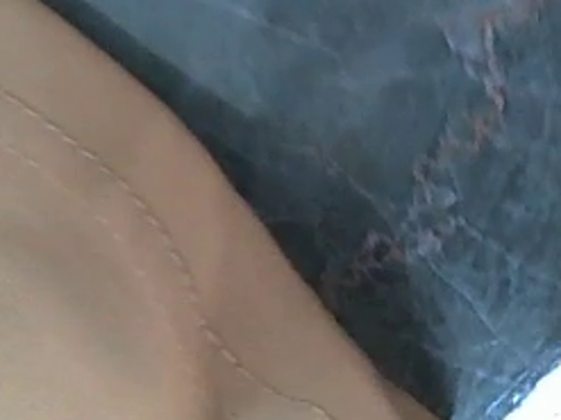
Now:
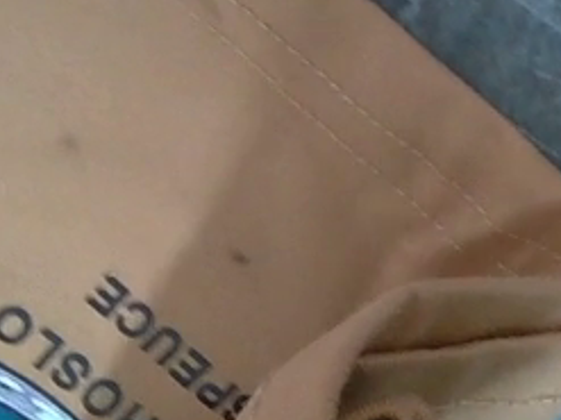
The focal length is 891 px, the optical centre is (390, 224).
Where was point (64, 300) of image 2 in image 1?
out of view
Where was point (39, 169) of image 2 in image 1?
out of view
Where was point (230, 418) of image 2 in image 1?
out of view
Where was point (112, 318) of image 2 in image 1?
out of view
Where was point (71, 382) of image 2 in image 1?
out of view
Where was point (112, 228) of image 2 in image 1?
out of view
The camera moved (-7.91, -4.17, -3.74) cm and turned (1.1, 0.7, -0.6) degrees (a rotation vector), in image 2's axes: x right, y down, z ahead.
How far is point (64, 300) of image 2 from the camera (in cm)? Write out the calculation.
Same point in image 1: out of view, so can't triangulate
Depth ≈ 15.3 cm
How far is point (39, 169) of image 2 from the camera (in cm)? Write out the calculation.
Same point in image 1: out of view, so can't triangulate
Depth ≈ 14.5 cm
